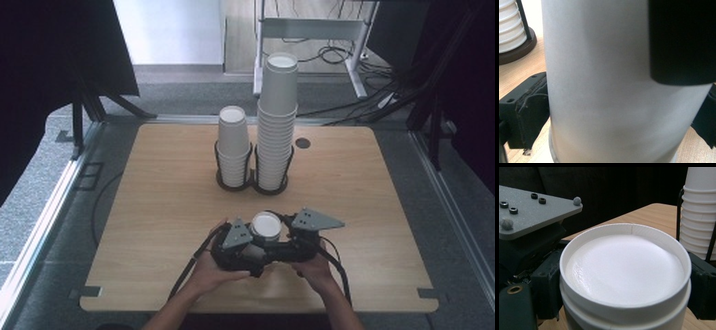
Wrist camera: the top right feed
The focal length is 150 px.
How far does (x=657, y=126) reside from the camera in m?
0.061

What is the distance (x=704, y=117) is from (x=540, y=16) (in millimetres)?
353

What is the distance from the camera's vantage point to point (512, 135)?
0.067m

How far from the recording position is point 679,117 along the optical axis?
0.062 metres

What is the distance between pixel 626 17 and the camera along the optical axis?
0.041 m

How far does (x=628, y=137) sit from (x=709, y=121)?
41 millimetres

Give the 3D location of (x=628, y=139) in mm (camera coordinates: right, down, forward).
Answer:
(9, 24, 62)

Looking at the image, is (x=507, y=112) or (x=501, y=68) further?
(x=501, y=68)

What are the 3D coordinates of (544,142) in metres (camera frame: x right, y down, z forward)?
(-0.062, 0.060, 0.144)

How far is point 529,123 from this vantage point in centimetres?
7.1

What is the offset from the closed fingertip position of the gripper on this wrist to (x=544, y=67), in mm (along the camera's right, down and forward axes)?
(-102, -27, 101)

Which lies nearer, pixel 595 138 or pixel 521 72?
pixel 595 138

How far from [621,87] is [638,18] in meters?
0.022

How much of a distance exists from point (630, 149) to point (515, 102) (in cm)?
5.5

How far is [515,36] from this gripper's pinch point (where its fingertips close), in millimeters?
186

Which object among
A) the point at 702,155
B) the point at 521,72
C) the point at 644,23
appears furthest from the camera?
the point at 521,72

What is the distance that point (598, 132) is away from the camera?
62mm

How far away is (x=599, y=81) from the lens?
2.04 inches

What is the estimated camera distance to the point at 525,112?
0.067 m

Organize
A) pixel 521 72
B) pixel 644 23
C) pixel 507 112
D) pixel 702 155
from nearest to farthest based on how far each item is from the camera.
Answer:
pixel 644 23, pixel 507 112, pixel 702 155, pixel 521 72

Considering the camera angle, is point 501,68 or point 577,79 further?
point 501,68

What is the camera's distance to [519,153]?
0.132 m

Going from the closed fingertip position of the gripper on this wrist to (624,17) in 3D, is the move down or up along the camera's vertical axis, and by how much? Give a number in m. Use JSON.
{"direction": "up", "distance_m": 0.024}

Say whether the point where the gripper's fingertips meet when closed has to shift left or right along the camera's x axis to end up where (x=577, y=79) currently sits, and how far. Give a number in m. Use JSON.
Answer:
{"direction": "left", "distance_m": 0.020}

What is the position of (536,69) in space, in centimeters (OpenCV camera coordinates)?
(-10.3, -1.8, 21.0)

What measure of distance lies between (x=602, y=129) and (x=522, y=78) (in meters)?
0.179
